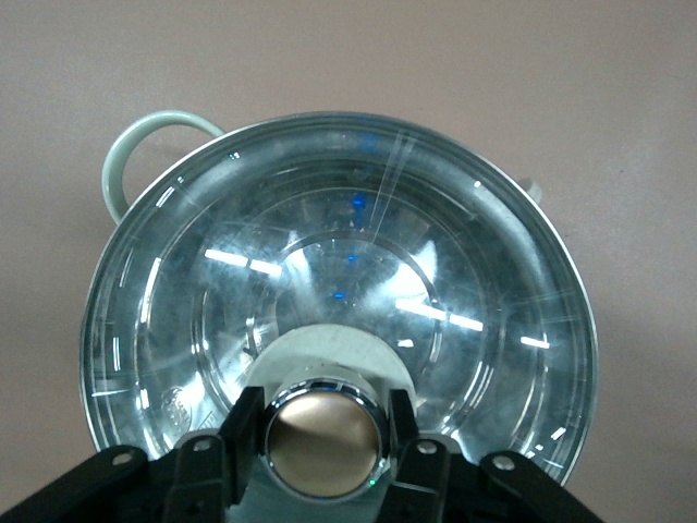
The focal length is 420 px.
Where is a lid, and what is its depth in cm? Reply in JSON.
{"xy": [362, 222], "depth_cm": 21.4}
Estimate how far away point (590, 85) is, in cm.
30.5
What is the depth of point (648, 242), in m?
0.314
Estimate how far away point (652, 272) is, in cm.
31.6
